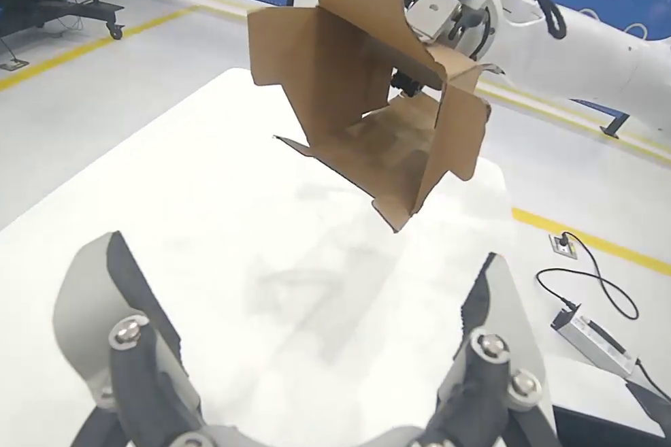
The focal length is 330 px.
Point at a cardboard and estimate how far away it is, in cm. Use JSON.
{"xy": [332, 56], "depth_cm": 19.2}
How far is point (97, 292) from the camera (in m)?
0.08
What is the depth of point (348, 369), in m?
0.30
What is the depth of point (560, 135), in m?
2.44
